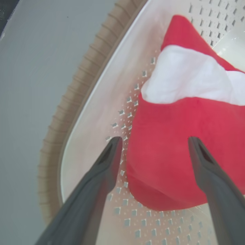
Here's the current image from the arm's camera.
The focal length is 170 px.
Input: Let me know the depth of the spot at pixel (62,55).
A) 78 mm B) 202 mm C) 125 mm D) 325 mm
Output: D
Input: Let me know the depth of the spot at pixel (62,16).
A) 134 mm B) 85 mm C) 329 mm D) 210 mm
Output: C
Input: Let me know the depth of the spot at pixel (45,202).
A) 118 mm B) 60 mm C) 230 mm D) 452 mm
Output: A
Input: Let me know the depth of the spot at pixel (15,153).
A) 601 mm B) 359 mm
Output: B
